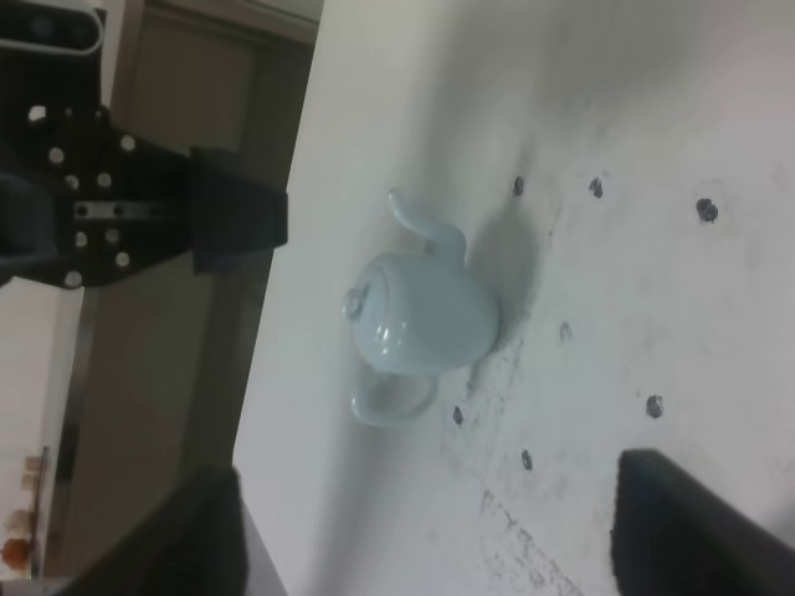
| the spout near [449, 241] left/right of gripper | right |
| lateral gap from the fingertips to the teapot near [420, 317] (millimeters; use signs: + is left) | -15 |
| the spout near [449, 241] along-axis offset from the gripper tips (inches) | 11.7 |
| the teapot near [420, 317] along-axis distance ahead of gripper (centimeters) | 24.3 |
